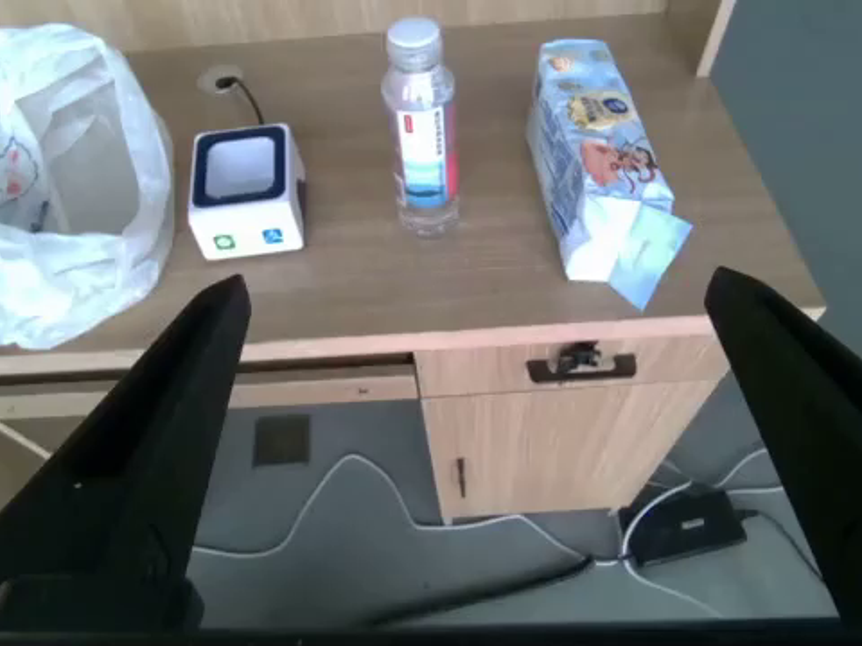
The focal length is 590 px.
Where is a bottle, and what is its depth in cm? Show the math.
Location: (417, 79)
Endpoints: (392, 128), (453, 126)
Apparent size = sqrt((453 - 392)^2 + (128 - 126)^2) = 61 px
Real size ≈ 4.8 cm
Depth = focal length * real size / apparent size = 590 * 4.8 / 61 = 46.4 cm
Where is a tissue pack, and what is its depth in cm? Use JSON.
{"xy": [607, 196], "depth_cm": 44.2}
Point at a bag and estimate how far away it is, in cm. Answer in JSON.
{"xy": [49, 203], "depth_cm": 61.0}
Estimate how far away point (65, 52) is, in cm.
58.4
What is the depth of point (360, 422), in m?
1.184
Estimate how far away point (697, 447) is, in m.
1.214
